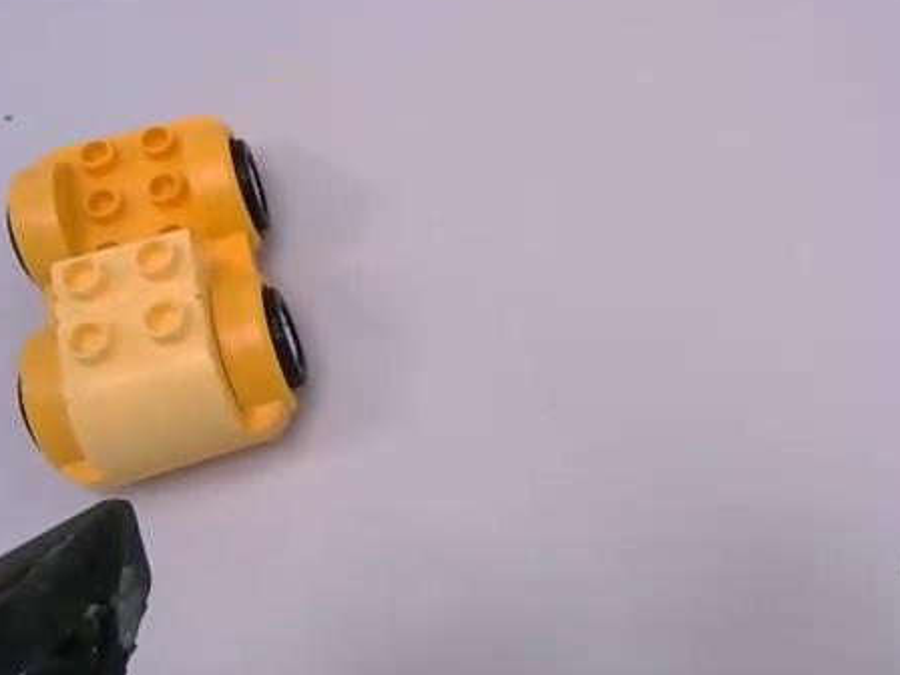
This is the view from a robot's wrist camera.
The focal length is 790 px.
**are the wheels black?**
yes, they are

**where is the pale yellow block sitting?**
on the orange-yellow wheeled base

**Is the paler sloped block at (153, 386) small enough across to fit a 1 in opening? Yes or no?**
no

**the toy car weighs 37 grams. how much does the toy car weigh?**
37 grams

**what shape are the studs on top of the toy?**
they're short round cylinders with hollow centers.

